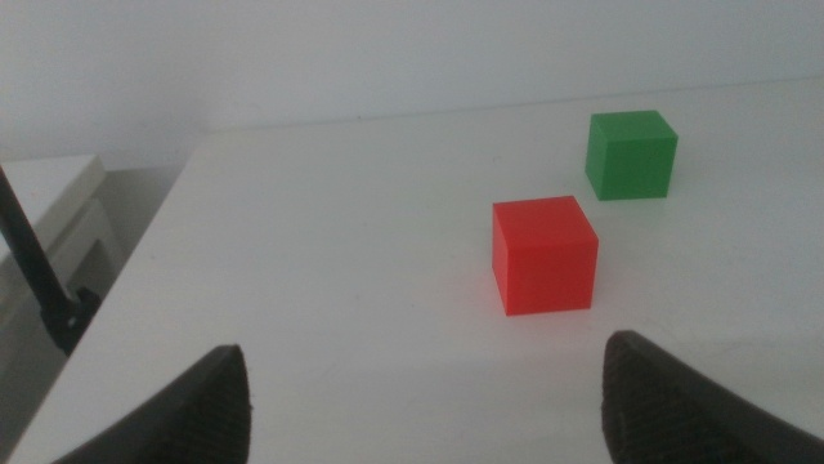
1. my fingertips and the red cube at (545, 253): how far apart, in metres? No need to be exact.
Roughly 0.21 metres
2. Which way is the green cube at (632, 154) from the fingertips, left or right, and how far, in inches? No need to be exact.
Right by 6 inches
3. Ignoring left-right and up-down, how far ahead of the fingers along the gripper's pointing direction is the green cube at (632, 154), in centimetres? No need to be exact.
Roughly 32 centimetres
